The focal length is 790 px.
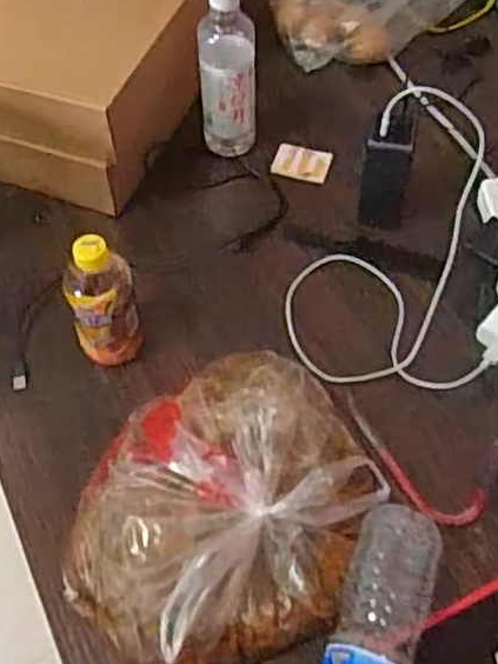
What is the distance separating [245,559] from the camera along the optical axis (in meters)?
0.657

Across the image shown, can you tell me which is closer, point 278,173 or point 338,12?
point 278,173

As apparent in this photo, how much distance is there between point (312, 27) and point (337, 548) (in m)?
0.692

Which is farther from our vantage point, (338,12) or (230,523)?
(338,12)

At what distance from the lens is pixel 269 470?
0.684 meters

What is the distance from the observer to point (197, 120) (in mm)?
984

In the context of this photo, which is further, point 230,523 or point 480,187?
point 480,187

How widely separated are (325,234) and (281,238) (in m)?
0.049

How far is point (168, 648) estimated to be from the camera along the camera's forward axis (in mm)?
604

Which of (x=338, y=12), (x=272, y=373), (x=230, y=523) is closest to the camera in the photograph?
(x=230, y=523)

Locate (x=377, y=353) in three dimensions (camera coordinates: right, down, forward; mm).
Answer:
(127, 19, 801)

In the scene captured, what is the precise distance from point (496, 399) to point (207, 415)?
274 mm

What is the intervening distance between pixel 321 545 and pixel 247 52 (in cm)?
52.7

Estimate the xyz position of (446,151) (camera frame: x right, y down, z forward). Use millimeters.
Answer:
(232, -214, 918)

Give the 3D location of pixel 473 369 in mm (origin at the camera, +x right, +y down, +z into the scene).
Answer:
(210, 32, 760)

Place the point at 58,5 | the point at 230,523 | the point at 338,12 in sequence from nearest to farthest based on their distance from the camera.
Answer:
the point at 230,523
the point at 58,5
the point at 338,12

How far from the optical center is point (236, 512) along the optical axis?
66.1cm

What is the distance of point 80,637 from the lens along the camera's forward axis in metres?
0.693

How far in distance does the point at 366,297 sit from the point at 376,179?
16.1 cm

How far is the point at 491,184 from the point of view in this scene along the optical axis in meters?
0.887

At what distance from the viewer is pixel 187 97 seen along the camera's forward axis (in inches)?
37.85

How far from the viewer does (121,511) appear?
2.229 feet

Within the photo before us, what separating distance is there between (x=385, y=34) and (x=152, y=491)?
0.691 meters
